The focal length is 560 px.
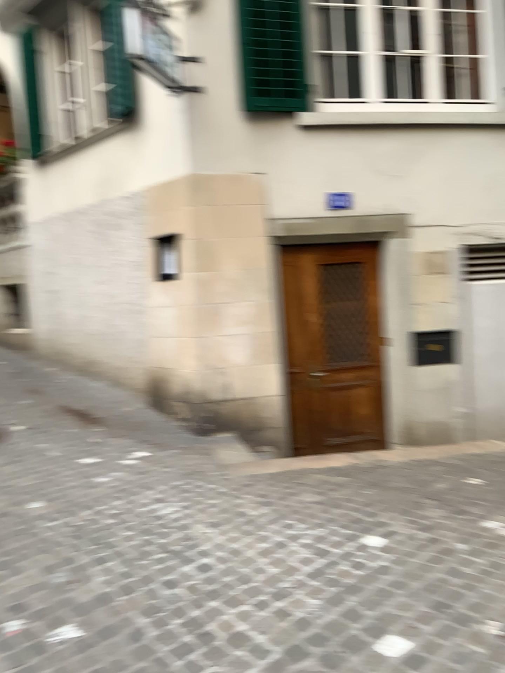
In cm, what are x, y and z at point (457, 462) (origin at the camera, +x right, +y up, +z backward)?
(149, -97, -407)

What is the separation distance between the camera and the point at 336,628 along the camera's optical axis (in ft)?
6.94

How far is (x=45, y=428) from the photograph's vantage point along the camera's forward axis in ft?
16.3

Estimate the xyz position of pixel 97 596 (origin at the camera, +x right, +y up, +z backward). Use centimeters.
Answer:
(-66, -116, -243)

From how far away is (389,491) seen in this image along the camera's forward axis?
3494mm

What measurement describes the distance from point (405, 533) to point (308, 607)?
2.71ft

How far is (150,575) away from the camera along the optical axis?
2566mm

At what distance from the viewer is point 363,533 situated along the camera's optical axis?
288 cm

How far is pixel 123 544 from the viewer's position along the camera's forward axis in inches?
114

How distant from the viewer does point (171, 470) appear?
403cm

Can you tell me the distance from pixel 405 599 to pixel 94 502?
196 centimetres

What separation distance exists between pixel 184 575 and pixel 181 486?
115 cm

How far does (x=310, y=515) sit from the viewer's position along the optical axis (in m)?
3.15

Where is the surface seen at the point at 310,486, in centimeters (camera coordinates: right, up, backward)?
(38, -101, -363)

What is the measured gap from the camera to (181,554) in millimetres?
2744
